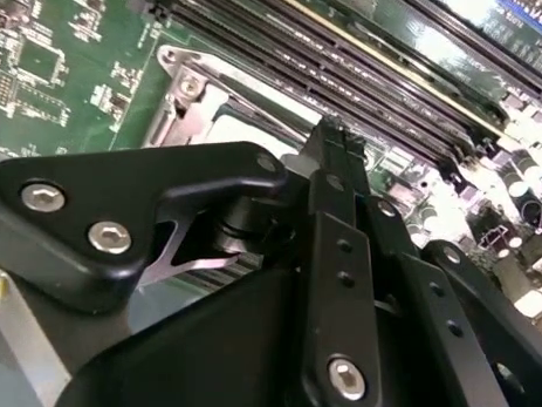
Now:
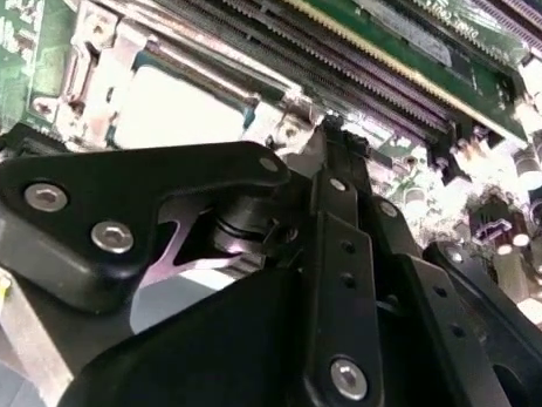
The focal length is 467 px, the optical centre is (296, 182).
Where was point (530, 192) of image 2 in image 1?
[518, 199]
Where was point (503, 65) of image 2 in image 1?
[489, 100]
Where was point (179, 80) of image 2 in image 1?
[250, 126]
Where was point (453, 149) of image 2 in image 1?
[461, 165]
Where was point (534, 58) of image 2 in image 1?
[510, 94]
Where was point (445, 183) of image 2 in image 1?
[458, 193]
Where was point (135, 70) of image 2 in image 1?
[214, 121]
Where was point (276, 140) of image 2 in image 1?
hidden
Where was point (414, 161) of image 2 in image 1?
[427, 184]
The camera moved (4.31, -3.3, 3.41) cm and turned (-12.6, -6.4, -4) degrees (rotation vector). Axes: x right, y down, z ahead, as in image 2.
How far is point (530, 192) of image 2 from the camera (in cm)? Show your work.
In image 1: (518, 199)
Lens distortion: small
Corrected for the turn = (518, 199) rotated by (12.6, 6.4, 4) degrees = (591, 112)
Parallax in y = 112 - 192 = -80 px
Pixels from centre = 112 - 182 = -70 px
Depth = (focal length * move down - pixels from centre * move ahead) / parallax = (467 * (-3.3) - (-70) * 3.41) / (-80) = (-1541.1 - (-238.7)) / (-80) = -1302.4 / (-80) = 16.3 cm
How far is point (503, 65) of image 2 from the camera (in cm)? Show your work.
In image 1: (489, 100)
Lens distortion: small
Corrected for the turn = (489, 100) rotated by (12.6, 6.4, 4) degrees = (579, -3)
Parallax in x = 579 - 503 = 76 px
Pixels from centre = 579 - 296 = 283 px
Depth = (focal length * move right - pixels from centre * move ahead) / parallax = (467 * 4.31 - 283 * 3.41) / 76 = (2012.77 - 965.03) / 76 = 1047.74 / 76 = 13.8 cm
